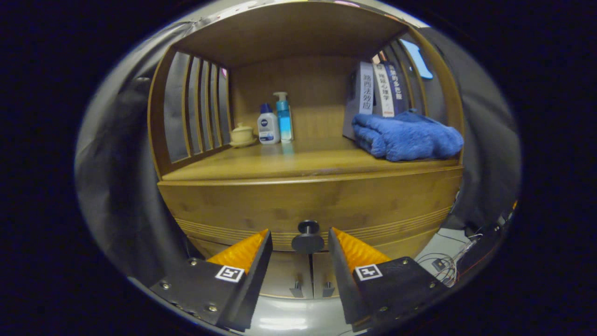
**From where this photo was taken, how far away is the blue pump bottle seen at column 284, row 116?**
41.8 centimetres

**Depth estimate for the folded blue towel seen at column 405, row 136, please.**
16.2 centimetres

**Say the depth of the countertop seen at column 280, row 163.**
21.4 centimetres

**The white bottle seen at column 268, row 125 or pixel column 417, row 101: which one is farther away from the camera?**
the white bottle seen at column 268, row 125

